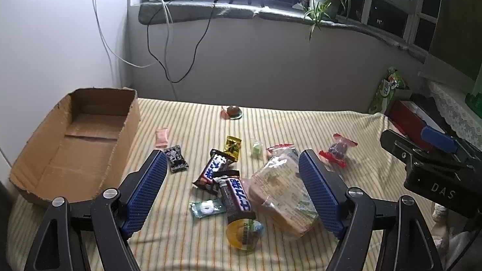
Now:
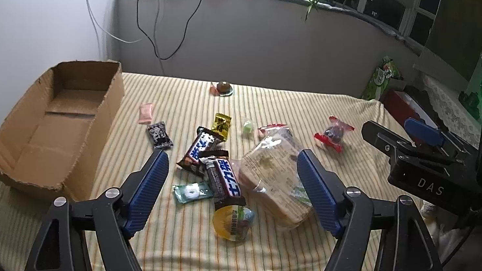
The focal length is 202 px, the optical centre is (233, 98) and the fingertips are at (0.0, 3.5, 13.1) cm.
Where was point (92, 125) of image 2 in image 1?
[115, 149]
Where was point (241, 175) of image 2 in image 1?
[251, 192]
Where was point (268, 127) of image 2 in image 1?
[275, 147]
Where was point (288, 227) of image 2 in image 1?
[294, 237]
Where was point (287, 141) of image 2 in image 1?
[292, 160]
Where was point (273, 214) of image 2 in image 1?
[280, 226]
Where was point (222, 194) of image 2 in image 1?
[234, 209]
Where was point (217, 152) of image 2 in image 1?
[229, 172]
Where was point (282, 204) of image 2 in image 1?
[288, 216]
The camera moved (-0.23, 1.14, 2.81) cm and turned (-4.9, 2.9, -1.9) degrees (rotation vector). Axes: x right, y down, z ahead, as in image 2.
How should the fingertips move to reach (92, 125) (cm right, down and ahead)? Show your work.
In image 1: (115, 149)
Lens distortion: too large to triangulate
Depth ≈ 19.4 cm
Right of the camera ≈ -16.5 cm
Down from the camera ≈ 3.1 cm
Offset = (right, down, depth) - fingertips = (-16.5, 3.1, 19.4) - (0.0, 3.5, 13.1) = (-16.5, -0.4, 6.3) cm
Would closing now pinch that exact spot? no
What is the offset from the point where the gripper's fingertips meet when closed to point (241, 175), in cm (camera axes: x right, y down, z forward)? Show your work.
In image 1: (251, 192)
Lens distortion: small
Corrected for the turn = (251, 192) rotated by (4.9, -2.9, 1.9) degrees = (238, 172)
Parallax in x = 238 - 241 = -3 px, too small to triangulate
Depth ≈ 22.3 cm
Right of the camera ≈ 1.0 cm
Down from the camera ≈ 8.9 cm
Offset = (right, down, depth) - fingertips = (1.0, 8.9, 22.3) - (0.0, 3.5, 13.1) = (1.0, 5.4, 9.2) cm
Would closing now pinch that exact spot? no
